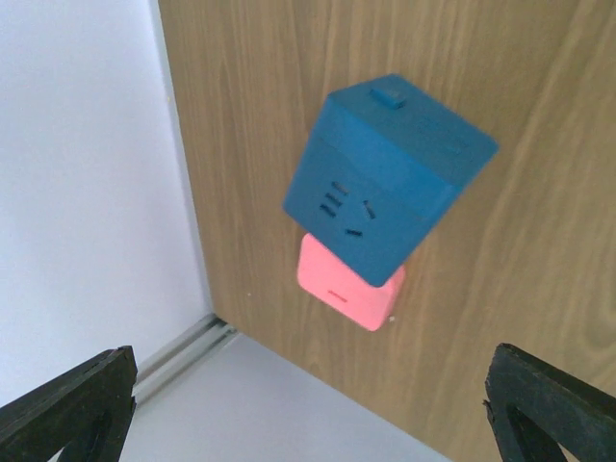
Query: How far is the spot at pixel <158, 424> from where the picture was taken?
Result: 0.356 metres
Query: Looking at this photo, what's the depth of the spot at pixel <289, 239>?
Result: 0.272 metres
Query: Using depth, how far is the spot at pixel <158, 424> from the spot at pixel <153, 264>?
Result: 0.153 metres
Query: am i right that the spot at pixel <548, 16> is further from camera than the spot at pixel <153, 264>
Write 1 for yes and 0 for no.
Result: 0
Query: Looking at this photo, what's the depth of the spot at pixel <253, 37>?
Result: 0.214 metres
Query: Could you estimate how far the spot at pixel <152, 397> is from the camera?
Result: 0.378 metres
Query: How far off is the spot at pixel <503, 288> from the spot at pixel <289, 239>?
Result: 0.141 metres
